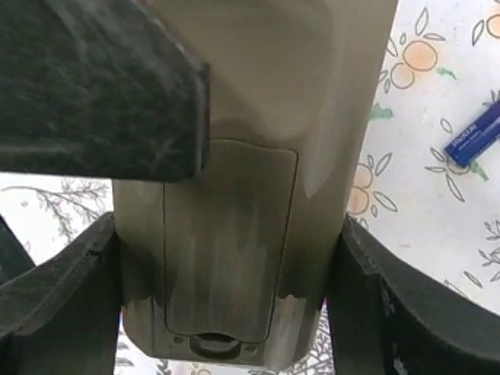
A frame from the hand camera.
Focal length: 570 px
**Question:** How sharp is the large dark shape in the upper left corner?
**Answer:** Slightly blurry

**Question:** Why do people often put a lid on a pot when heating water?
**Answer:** A lid traps heat, so the water boils sooner.

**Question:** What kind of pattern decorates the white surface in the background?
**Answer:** Outlined leaves and orange round shapes

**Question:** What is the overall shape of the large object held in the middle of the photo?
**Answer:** It is a long, flattened shape with rounded corners at its lower end.

